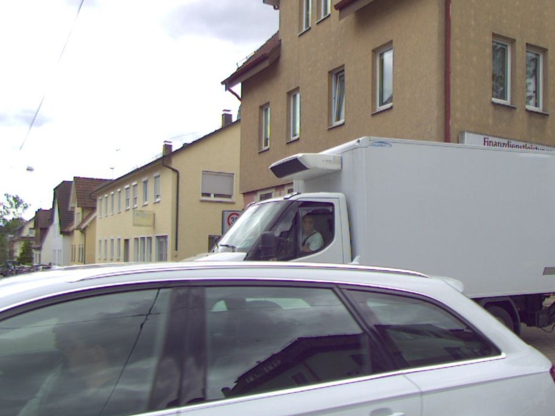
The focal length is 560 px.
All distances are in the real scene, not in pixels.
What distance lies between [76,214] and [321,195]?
49458 mm

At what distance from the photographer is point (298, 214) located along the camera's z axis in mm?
7351

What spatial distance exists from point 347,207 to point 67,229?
53.7 meters

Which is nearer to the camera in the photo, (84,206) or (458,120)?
(458,120)

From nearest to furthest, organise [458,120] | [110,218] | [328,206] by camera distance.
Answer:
[328,206]
[458,120]
[110,218]

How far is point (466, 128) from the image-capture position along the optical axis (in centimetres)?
1198

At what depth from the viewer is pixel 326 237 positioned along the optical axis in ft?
23.8

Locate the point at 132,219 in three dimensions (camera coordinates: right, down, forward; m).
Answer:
(-7.58, 0.64, 29.95)

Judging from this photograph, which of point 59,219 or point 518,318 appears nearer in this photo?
point 518,318

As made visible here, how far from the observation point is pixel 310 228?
7.60 metres

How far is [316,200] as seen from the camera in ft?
24.0

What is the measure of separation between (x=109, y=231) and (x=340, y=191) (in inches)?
1362

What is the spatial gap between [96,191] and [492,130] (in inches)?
1461

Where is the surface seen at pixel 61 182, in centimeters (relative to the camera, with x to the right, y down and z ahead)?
(-2458, -269, 6577)

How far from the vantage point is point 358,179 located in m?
7.35

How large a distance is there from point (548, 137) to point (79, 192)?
149 ft

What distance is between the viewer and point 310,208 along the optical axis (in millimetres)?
7674

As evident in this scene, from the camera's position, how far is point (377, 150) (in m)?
7.44

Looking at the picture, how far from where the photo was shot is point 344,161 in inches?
298

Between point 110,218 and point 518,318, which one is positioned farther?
point 110,218

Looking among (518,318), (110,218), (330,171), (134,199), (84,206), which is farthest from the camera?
(84,206)

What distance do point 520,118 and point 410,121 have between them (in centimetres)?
286

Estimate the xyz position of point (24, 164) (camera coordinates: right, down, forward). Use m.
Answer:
(-13.37, -2.14, 30.71)
